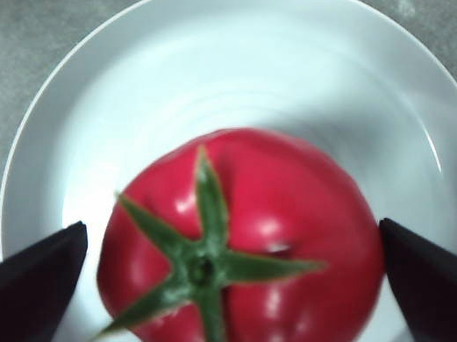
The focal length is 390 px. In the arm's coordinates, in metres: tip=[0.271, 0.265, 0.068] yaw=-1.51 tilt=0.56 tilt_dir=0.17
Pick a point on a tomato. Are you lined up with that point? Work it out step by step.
Tomato: at (241, 244)
Where the gripper would land: (235, 232)
Offset right in the image ≈ 0.004 m
Offset up in the image ≈ 0.000 m
Image right, in the arm's axes = (cos(yaw), sin(yaw)) = (cos(-1.51), sin(-1.51)) = (0.061, -0.998)
Image up, in the arm's axes = (-sin(yaw), cos(yaw)) = (0.998, 0.061)
Move = offset right × image right + offset up × image up = 0.004 × (0.061, -0.998) + 0.000 × (0.998, 0.061) = (0.000, -0.004) m
Target = tip + move = (0.271, 0.265) + (0.000, -0.004) = (0.271, 0.261) m
Length of the move = √(0.000² + (-0.004)²) = 0.004 m
Lined up (within 0.02 m)? 0.004 < 0.02, so yes
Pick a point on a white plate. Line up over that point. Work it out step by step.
White plate: at (292, 57)
Where the gripper would land: (235, 232)
Offset right in the image ≈ 0.022 m
Offset up in the image ≈ 0.072 m
Image right, in the arm's axes = (cos(yaw), sin(yaw)) = (cos(-1.51), sin(-1.51)) = (0.061, -0.998)
Image up, in the arm's axes = (-sin(yaw), cos(yaw)) = (0.998, 0.061)
Move = offset right × image right + offset up × image up = 0.022 × (0.061, -0.998) + 0.072 × (0.998, 0.061) = (0.073, -0.018) m
Target = tip + move = (0.271, 0.265) + (0.073, -0.018) = (0.344, 0.247) m
Length of the move = √(0.073² + (-0.018)²) = 0.075 m
Already lined up (within 0.02 m)? 0.075 ≥ 0.02, so no
